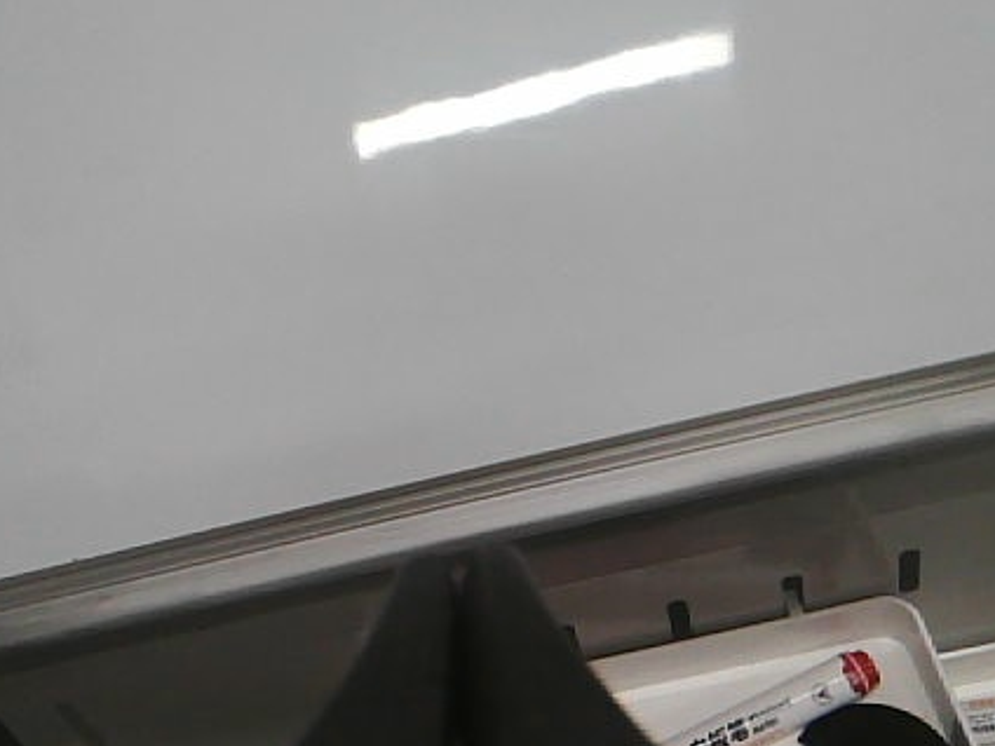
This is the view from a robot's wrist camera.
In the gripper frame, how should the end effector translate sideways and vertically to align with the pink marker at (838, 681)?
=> It's 13.1 centimeters right and 18.1 centimeters down.
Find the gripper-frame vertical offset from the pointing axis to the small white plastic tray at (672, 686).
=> Shift 19.5 centimeters down.
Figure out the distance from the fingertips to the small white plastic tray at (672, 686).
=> About 32.0 centimeters straight-line.
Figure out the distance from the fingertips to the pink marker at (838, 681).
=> About 31.9 centimeters straight-line.
